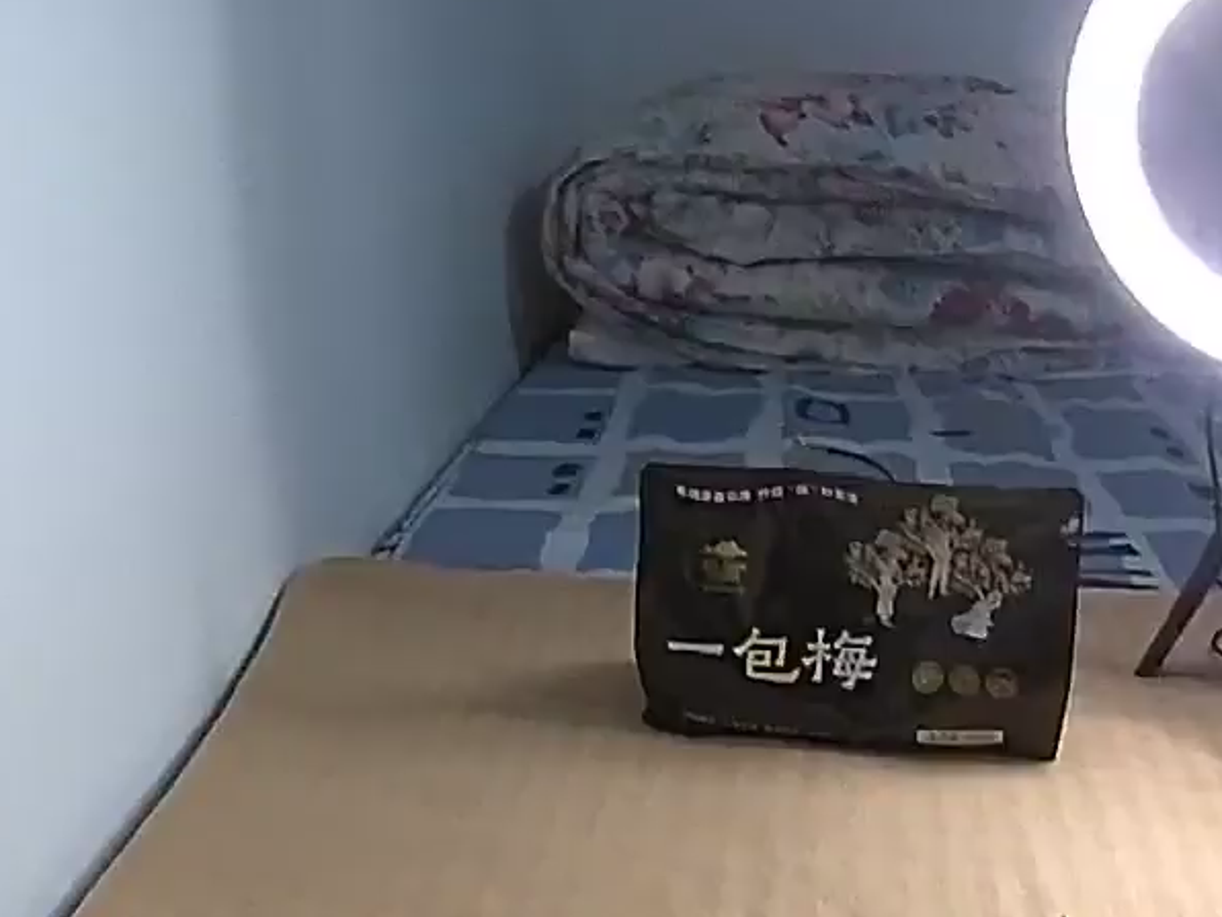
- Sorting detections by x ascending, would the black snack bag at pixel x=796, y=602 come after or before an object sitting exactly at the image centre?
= after
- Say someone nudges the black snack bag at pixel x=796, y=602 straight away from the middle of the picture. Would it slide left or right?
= right
